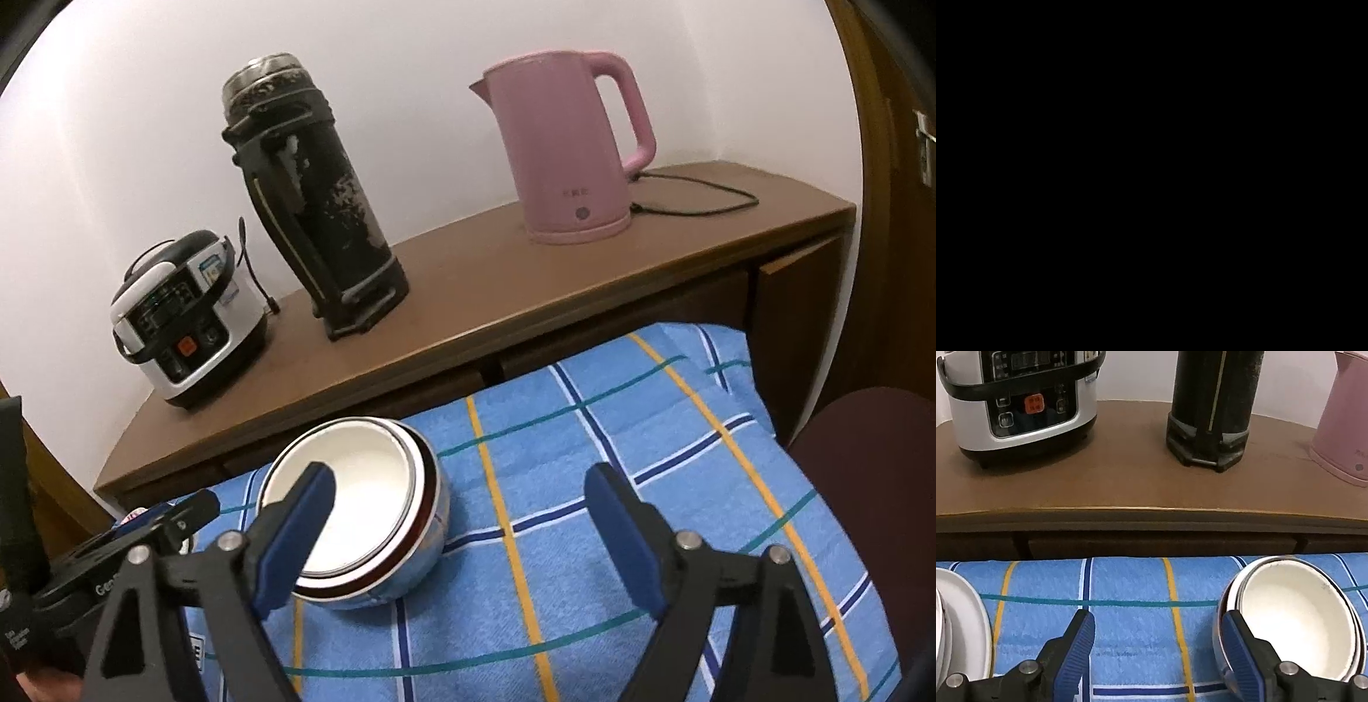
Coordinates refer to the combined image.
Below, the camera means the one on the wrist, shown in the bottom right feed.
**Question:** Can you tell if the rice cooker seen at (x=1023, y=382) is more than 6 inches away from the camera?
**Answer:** yes

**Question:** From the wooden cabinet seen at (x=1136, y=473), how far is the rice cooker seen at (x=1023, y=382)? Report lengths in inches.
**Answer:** 6.6 inches

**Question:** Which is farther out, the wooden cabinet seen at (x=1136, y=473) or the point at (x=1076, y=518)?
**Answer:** the wooden cabinet seen at (x=1136, y=473)

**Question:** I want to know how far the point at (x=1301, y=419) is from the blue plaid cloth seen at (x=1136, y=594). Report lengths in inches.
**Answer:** 26.3 inches

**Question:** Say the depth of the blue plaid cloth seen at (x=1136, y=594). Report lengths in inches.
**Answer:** 9.2 inches

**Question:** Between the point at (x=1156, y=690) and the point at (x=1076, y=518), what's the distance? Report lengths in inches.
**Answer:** 6.9 inches

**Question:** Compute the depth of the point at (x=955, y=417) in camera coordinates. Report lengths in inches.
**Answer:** 9.7 inches

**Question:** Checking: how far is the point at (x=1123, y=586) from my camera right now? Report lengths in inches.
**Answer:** 9.5 inches

